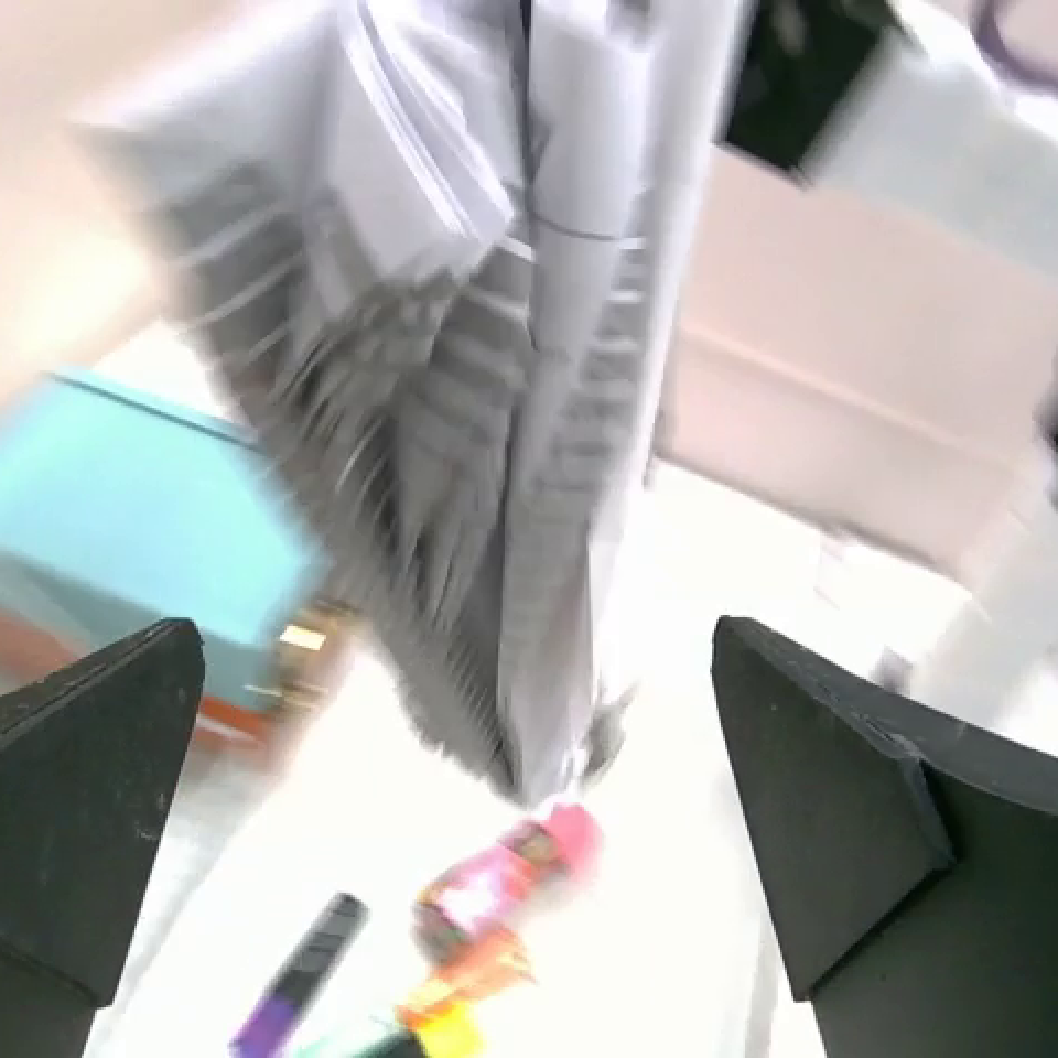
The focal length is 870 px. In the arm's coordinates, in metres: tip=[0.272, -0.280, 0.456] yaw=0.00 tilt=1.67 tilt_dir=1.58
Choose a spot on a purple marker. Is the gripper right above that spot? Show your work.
Purple marker: pixel (281, 1012)
Spot straight below the gripper: below the picture
Error right in the picture ≈ -0.042 m
Error up in the picture ≈ 0.057 m
Picture right, in the arm's axes = (cos(yaw), sin(yaw)) = (cos(0.00), sin(0.00)) = (1.000, 0.000)
Picture up, in the arm's axes = (-sin(yaw), cos(yaw)) = (0.000, 1.000)
Move = error right × picture right + error up × picture up = -0.042 × (1.000, 0.000) + 0.057 × (0.000, 1.000) = (-0.042, 0.057) m
Goal = tip + move = (0.272, -0.280) + (-0.042, 0.057) = (0.230, -0.223) m
Length of the move = √((-0.042)² + 0.057²) = 0.071 m
Lined up (within 0.02 m)? 0.071 ≥ 0.02, so no
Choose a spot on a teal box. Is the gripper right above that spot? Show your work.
Teal box: pixel (113, 508)
Spot straight below the gripper: below the picture
Error right in the picture ≈ -0.181 m
Error up in the picture ≈ 0.298 m
Picture right, in the arm's axes = (cos(yaw), sin(yaw)) = (cos(0.00), sin(0.00)) = (1.000, 0.000)
Picture up, in the arm's axes = (-sin(yaw), cos(yaw)) = (0.000, 1.000)
Move = error right × picture right + error up × picture up = -0.181 × (1.000, 0.000) + 0.298 × (0.000, 1.000) = (-0.181, 0.298) m
Goal = tip + move = (0.272, -0.280) + (-0.181, 0.298) = (0.091, 0.018) m
Length of the move = √((-0.181)² + 0.298²) = 0.349 m
Lined up (within 0.02 m)? 0.349 ≥ 0.02, so no
